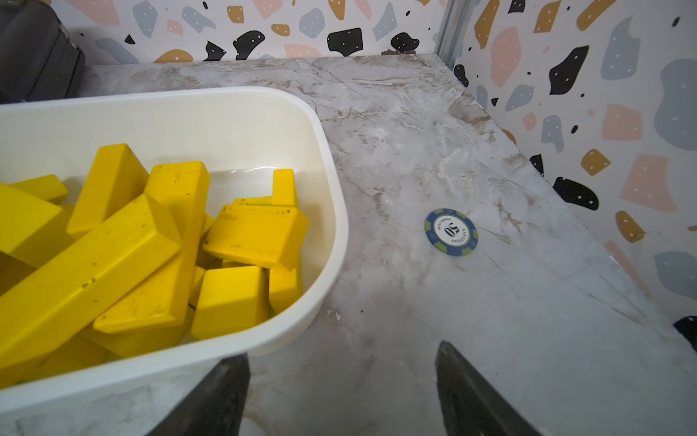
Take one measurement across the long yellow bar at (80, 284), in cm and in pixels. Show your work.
True span ≈ 2.8 cm
Edge pixels: (58, 254), (101, 312)
Apparent span = √((101 − 58)² + (312 − 254)²) = 72 px
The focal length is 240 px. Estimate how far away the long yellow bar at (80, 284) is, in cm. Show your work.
Depth = focal length × true span ÷ apparent span = 240 × 2.8 ÷ 72 = 9.3 cm
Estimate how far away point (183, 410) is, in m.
0.06
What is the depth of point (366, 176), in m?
0.22
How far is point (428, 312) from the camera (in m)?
0.15
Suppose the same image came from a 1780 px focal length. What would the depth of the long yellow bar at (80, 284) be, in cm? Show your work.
Depth = focal length × true span ÷ apparent span = 1780 × 2.8 ÷ 72 = 69.2 cm
